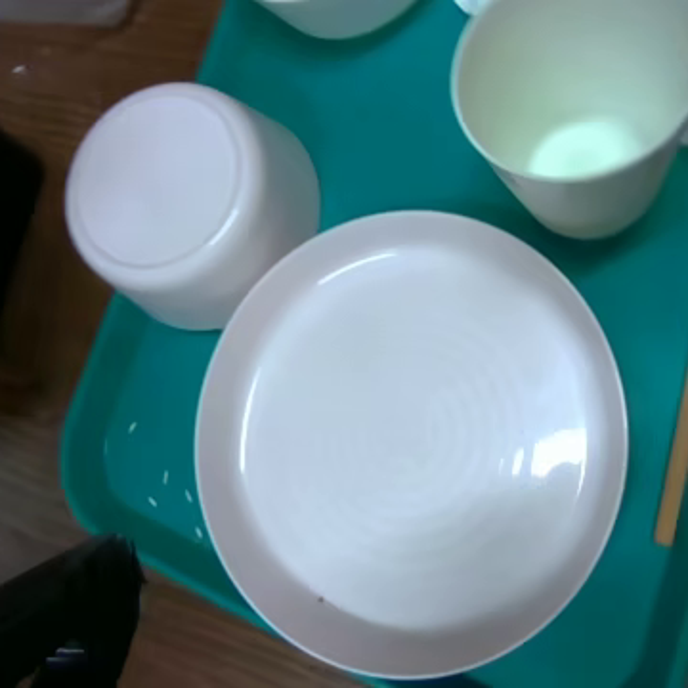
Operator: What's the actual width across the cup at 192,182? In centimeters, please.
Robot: Around 10.3 cm.
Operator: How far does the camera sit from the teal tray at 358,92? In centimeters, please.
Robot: Around 31.3 cm.
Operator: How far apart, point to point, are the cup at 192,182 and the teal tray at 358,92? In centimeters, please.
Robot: Around 10.0 cm.
